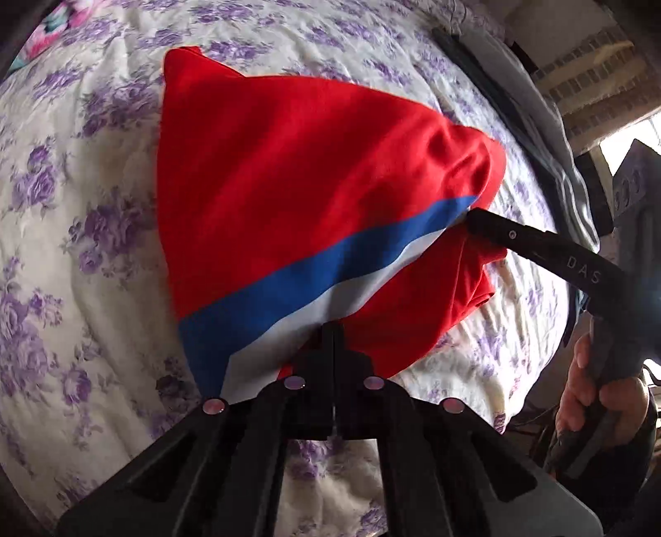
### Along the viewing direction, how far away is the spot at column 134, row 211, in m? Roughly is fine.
approximately 0.10 m

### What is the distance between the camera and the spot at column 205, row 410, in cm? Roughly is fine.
approximately 6 cm

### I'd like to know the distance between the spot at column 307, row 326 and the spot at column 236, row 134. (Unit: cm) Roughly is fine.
approximately 9 cm

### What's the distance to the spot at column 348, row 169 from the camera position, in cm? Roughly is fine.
approximately 10 cm

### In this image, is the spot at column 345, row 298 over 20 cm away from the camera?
nope

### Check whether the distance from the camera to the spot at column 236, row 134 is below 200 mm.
yep

